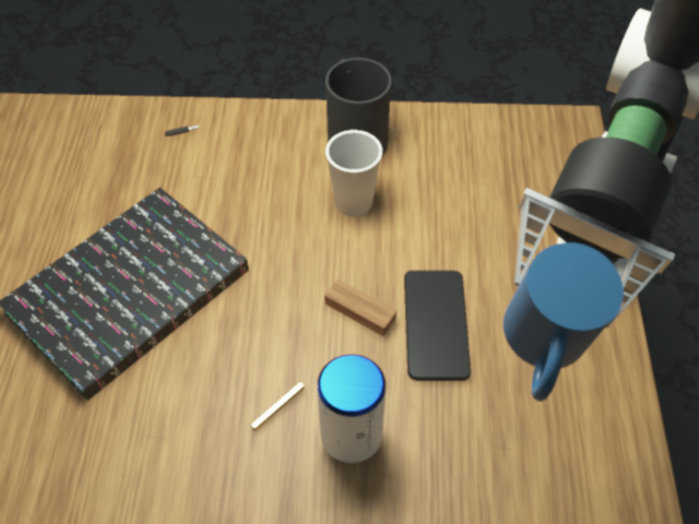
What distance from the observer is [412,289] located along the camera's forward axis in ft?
3.23

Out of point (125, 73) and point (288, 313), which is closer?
point (288, 313)

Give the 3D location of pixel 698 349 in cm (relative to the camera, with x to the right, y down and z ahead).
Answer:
(70.8, 17.8, 168.6)

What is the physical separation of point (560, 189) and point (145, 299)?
1.734 ft

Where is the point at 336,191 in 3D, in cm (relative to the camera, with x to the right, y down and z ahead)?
(-1.6, -8.7, 102.7)

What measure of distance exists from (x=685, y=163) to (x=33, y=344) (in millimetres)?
1584

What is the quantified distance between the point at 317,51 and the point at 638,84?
1.63 m

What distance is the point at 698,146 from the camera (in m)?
2.01

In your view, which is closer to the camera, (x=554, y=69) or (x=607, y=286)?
(x=607, y=286)

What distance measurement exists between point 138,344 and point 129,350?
0.039 feet

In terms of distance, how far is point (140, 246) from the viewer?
100.4 centimetres

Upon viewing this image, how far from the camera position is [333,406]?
775mm

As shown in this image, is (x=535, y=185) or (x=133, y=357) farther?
(x=535, y=185)

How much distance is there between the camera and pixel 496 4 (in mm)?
2321

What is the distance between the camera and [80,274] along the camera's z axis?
0.98 metres

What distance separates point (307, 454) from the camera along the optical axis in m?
0.88

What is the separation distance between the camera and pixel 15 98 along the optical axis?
3.887 feet
